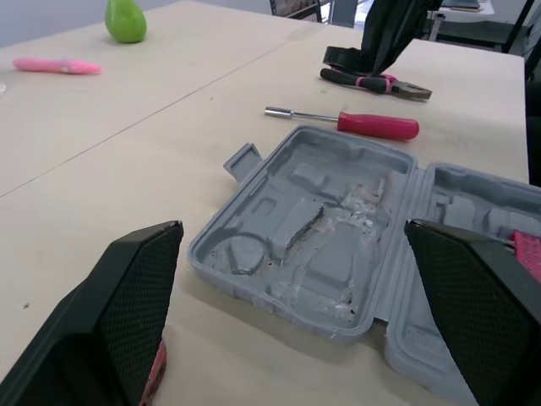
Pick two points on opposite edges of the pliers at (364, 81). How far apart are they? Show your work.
Actual span: about 15.1 cm
Edge pixels: (321, 75), (430, 90)
Apparent span = sqrt((430 - 321)^2 + (90 - 75)^2) = 110 px
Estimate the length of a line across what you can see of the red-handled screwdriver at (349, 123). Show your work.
Actual span: about 17.0 cm
Edge pixels: (267, 114), (419, 131)
Apparent span = sqrt((419 - 267)^2 + (131 - 114)^2) = 153 px
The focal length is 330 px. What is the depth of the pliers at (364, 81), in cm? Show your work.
Depth = focal length * actual span / apparent span = 330 * 15.1 / 110 = 45.3 cm
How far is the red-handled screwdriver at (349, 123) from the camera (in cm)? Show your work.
Depth = focal length * actual span / apparent span = 330 * 17.0 / 153 = 36.7 cm
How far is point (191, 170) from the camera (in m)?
0.31
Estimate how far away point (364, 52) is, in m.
0.24
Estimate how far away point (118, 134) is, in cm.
35.6
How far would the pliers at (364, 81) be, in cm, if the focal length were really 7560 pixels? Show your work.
Depth = focal length * actual span / apparent span = 7560 * 15.1 / 110 = 1037.8 cm
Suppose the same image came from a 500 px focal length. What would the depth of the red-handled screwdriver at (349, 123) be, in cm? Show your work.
Depth = focal length * actual span / apparent span = 500 * 17.0 / 153 = 55.6 cm
